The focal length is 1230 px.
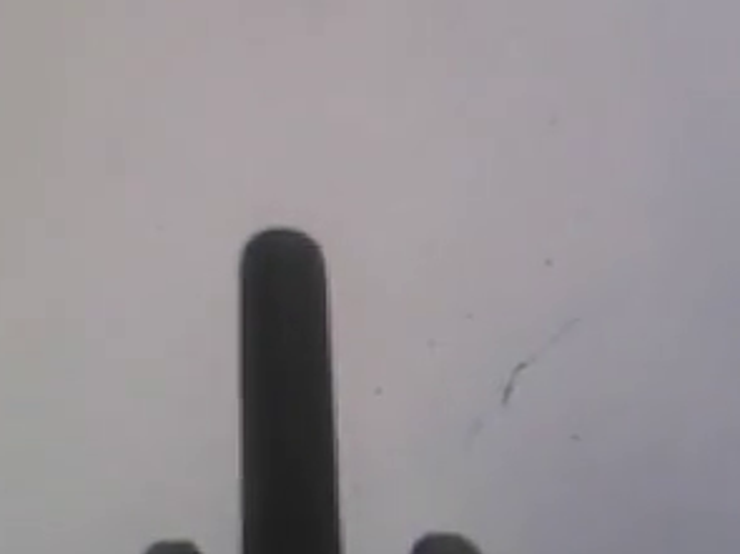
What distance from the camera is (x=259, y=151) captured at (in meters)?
0.200

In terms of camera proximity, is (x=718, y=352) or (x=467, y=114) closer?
(x=718, y=352)

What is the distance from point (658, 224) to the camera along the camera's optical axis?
0.151 m

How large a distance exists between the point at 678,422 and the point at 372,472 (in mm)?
42

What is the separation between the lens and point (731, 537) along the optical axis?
0.133 metres

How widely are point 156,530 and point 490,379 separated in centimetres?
6.1

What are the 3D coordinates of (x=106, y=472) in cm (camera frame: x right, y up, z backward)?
(-4.3, -3.2, -19.7)

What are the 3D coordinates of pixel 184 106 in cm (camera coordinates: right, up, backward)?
(-3.3, 3.0, -21.6)

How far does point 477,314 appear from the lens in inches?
6.40

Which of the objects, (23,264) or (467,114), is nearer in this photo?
(467,114)

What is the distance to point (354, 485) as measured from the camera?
0.543 ft

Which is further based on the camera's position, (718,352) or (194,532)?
(194,532)

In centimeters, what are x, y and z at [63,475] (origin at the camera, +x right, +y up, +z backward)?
(-5.1, -3.3, -20.4)

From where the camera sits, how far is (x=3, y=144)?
250 millimetres

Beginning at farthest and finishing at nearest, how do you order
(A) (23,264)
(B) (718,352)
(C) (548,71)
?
(A) (23,264), (C) (548,71), (B) (718,352)

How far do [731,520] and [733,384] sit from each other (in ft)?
0.048

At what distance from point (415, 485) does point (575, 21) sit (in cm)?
6.5

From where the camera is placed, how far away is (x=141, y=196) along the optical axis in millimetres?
216

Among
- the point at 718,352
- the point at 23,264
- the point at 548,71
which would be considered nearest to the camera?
the point at 718,352

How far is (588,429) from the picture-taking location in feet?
0.483

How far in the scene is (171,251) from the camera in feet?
0.673

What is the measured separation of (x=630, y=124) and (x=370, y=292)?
0.042 meters

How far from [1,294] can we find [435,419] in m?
0.108
